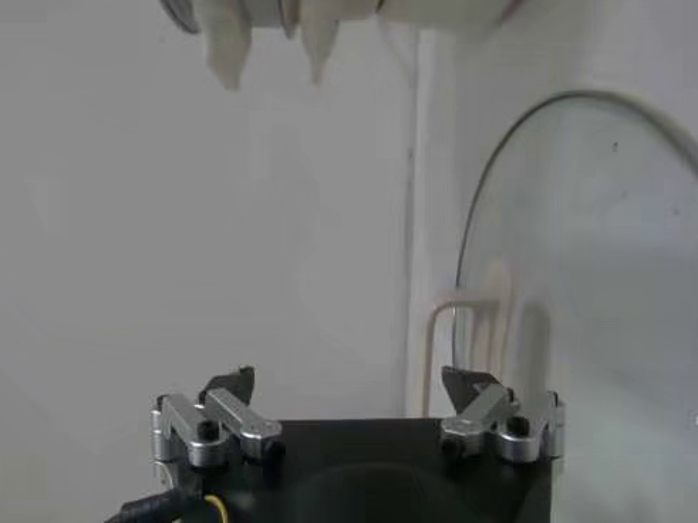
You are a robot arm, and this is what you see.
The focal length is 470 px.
Of the two, the surface at (39, 471) and the surface at (641, 495), the one nearest the camera is the surface at (641, 495).
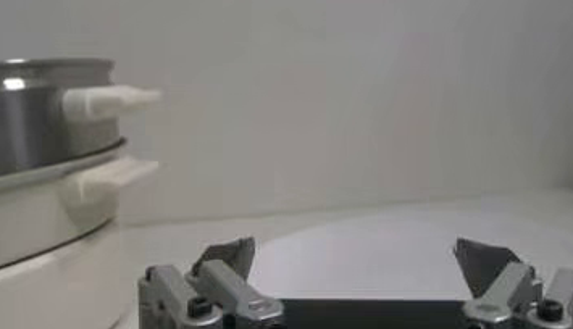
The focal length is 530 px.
Of the two, the surface at (205, 171) and the plate at pixel (342, 229), the one nearest the camera is the plate at pixel (342, 229).
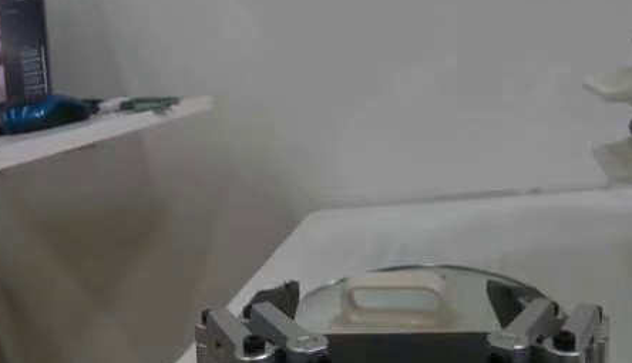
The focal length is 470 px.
Of the two, the surface at (629, 272) and the surface at (518, 53), the one nearest the camera is the surface at (629, 272).
